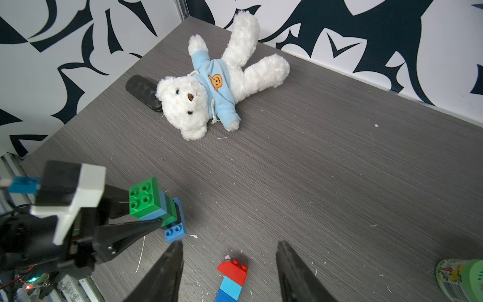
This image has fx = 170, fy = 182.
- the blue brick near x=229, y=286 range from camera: 10.7 inches
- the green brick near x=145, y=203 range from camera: 8.7 inches
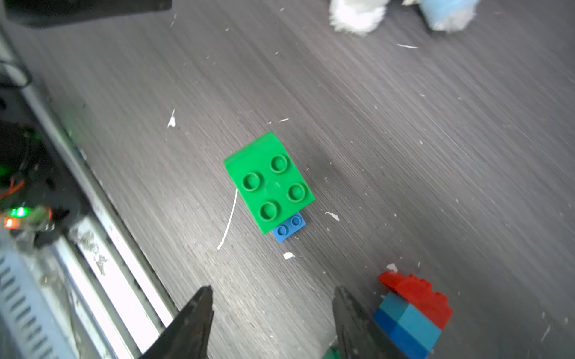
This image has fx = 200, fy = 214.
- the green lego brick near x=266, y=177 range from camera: 4.0 inches
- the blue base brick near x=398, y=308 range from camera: 6.9 inches
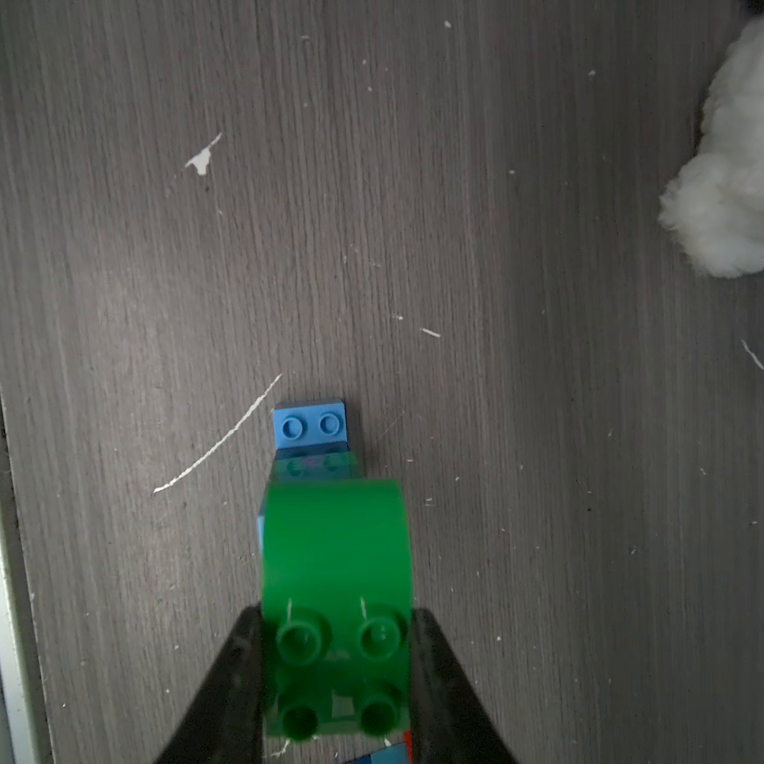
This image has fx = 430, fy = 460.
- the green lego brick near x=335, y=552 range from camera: 3.5 inches
